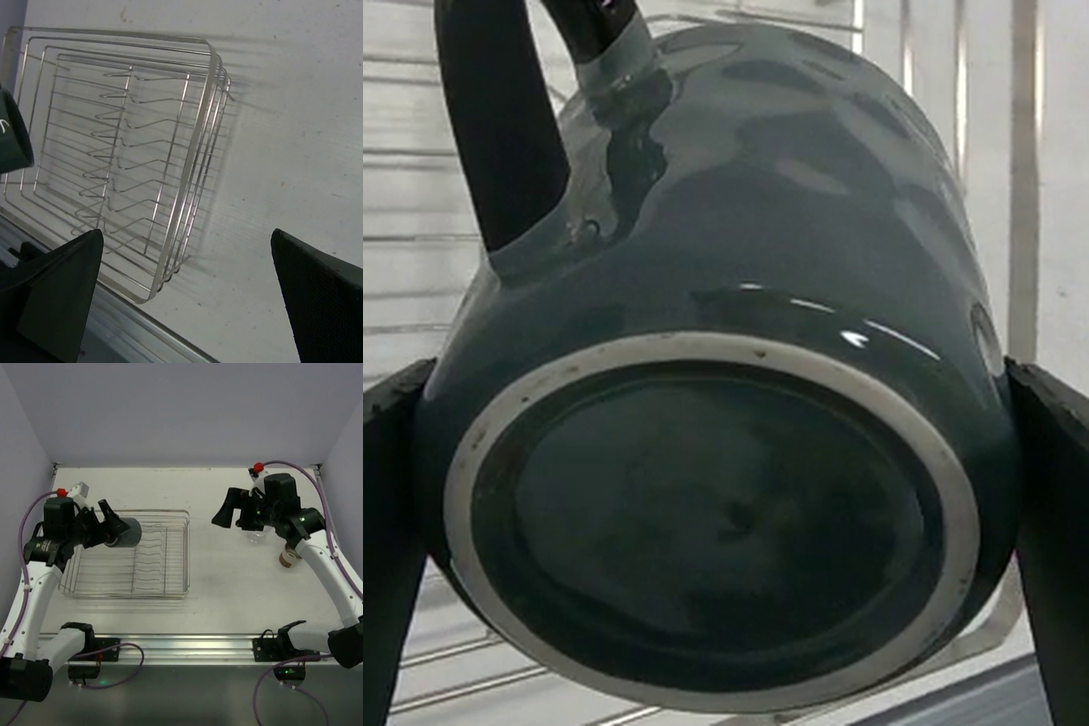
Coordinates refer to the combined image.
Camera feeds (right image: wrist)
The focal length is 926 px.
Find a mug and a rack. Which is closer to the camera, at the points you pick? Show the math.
Mug: at (709, 370), depth ≈ 10.7 cm
Rack: at (1028, 39), depth ≈ 36.3 cm
Compare the depths: 10.7 < 36.3
Closer to the camera: mug
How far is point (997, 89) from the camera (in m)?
0.503
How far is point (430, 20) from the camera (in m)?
0.339
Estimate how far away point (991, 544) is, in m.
0.118
